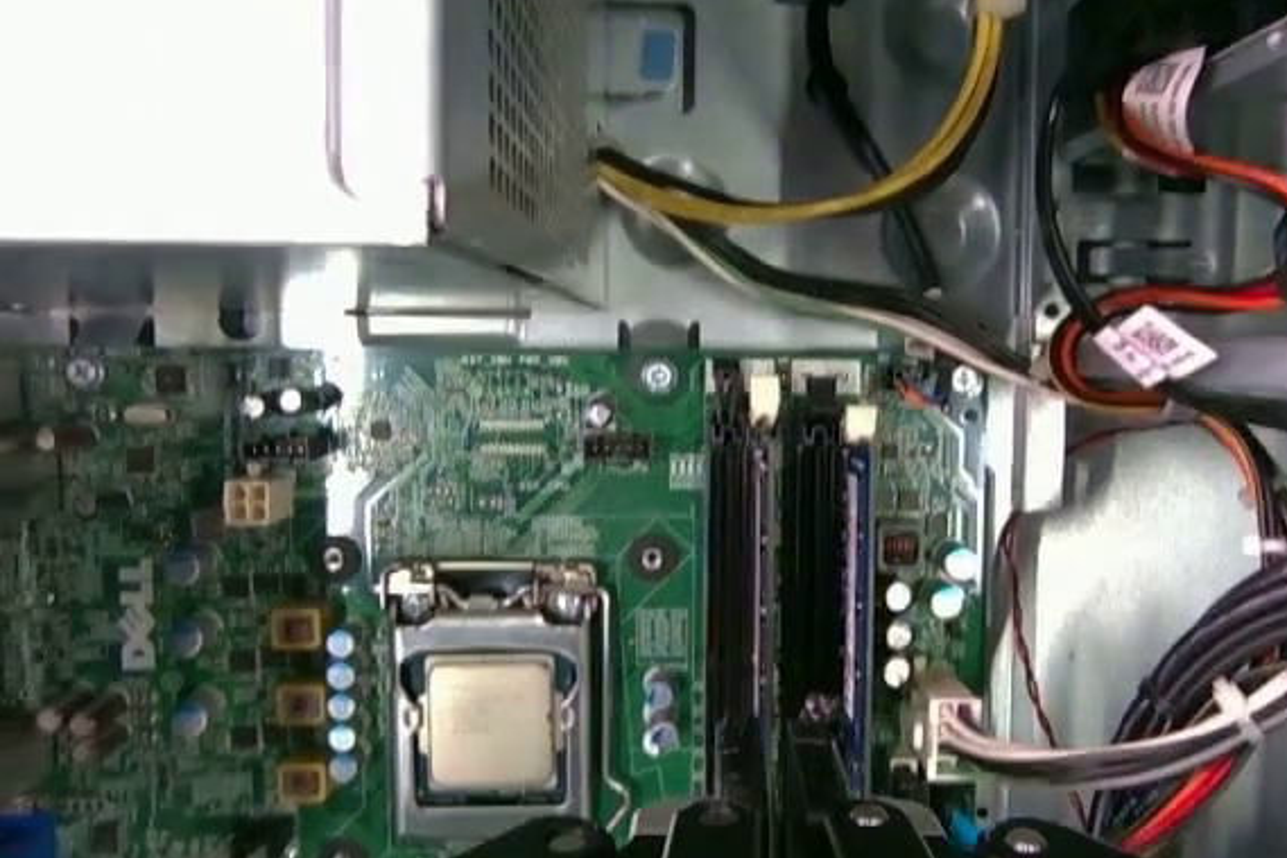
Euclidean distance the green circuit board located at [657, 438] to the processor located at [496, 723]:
7.7 cm
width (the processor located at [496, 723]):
3.1 cm
